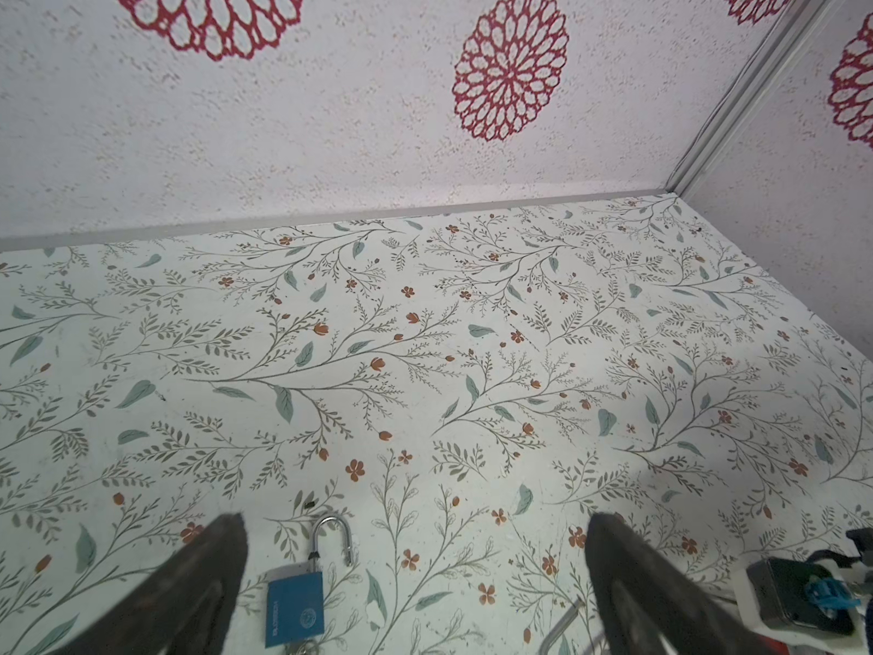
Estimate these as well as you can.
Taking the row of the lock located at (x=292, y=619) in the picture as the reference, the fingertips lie above it.
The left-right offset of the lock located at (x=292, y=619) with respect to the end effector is 7.9cm to the left.
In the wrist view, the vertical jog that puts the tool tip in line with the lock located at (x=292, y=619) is 18.6cm down.
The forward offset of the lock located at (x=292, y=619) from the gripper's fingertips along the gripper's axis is 7.5cm.
